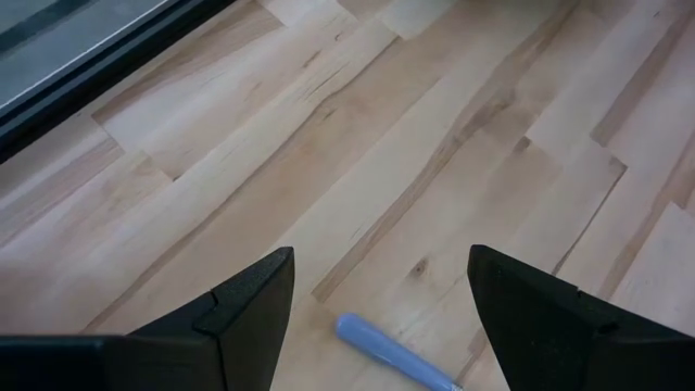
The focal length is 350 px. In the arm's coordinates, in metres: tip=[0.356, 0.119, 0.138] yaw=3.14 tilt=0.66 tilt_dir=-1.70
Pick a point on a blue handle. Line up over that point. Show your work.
Blue handle: at (355, 330)
Where the gripper would land: (344, 288)
Offset right in the picture ≈ 0.007 m
Offset up in the picture ≈ -0.028 m
Picture right, in the arm's axes = (cos(yaw), sin(yaw)) = (cos(3.14), sin(3.14)) = (-1.000, 0.002)
Picture up, in the arm's axes = (-sin(yaw), cos(yaw)) = (-0.002, -1.000)
Move = offset right × picture right + offset up × picture up = 0.007 × (-1.000, 0.002) + (-0.028) × (-0.002, -1.000) = (-0.007, 0.028) m
Goal = tip + move = (0.356, 0.119) + (-0.007, 0.028) = (0.349, 0.147) m
Length of the move = √((-0.007)² + 0.028²) = 0.029 m
Lined up before the move (within 0.02 m)? 0.029 ≥ 0.02, so no
